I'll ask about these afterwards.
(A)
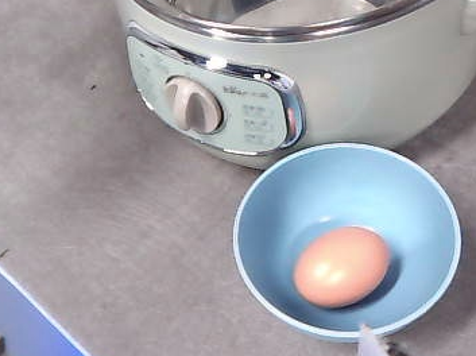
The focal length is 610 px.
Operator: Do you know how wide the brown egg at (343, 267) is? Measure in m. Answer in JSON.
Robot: {"result_m": 0.057}
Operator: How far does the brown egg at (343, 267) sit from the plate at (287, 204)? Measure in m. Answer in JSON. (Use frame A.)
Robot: {"result_m": 0.057}
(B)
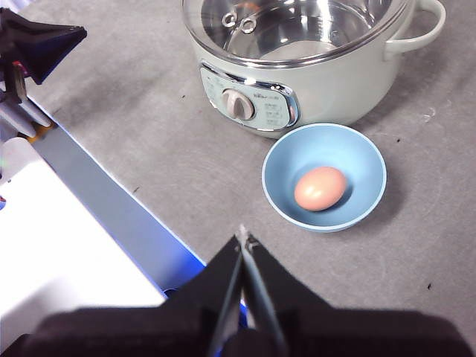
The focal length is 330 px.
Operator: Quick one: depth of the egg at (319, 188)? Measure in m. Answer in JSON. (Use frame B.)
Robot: {"result_m": 0.341}
